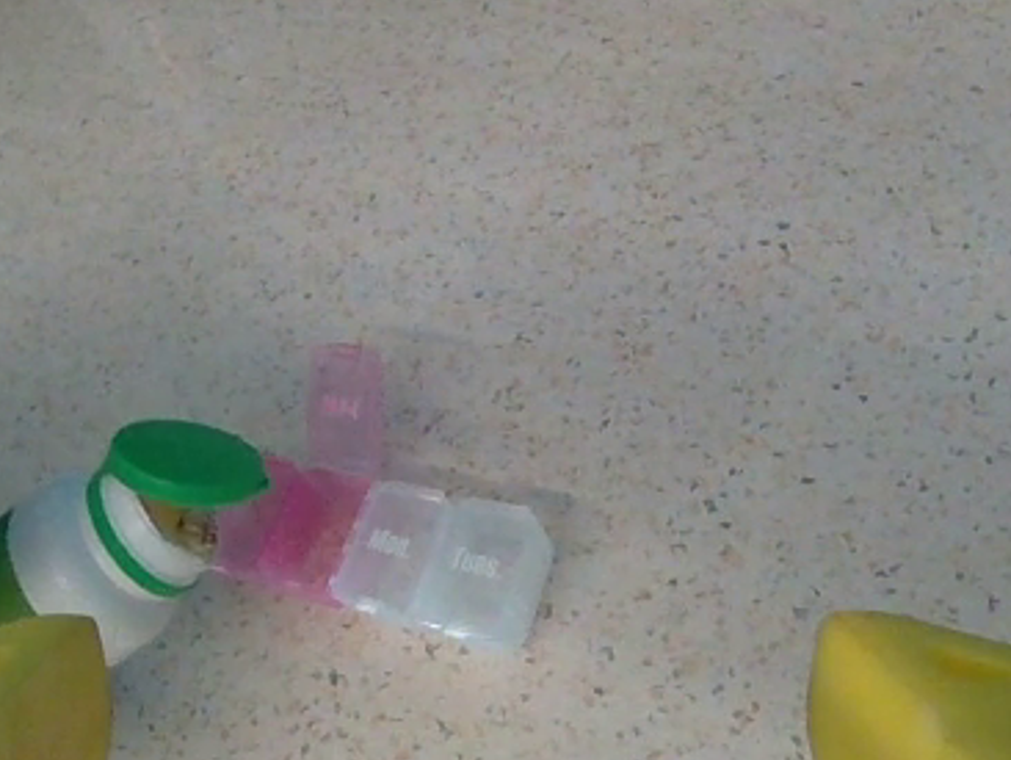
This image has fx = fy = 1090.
Input: Is there more horizontal room between the bottle seen at (109, 545) and the left edge of the photo than between it and the right edge?
Output: no
Input: For a narrow frame that holds only half the photo, right or left, which half should go in so the green cap seen at (194, 465) is included?
Output: left
